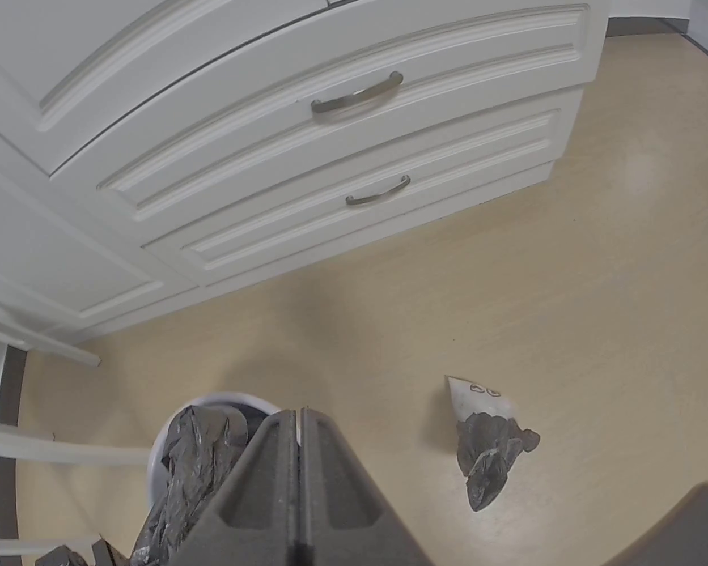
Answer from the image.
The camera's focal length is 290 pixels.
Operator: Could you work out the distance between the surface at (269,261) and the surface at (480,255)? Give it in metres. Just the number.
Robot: 0.409
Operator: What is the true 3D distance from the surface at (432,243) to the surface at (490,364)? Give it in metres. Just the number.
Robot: 0.252
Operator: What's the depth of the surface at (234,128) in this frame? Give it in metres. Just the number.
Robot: 0.285
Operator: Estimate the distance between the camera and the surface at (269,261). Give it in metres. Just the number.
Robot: 0.550
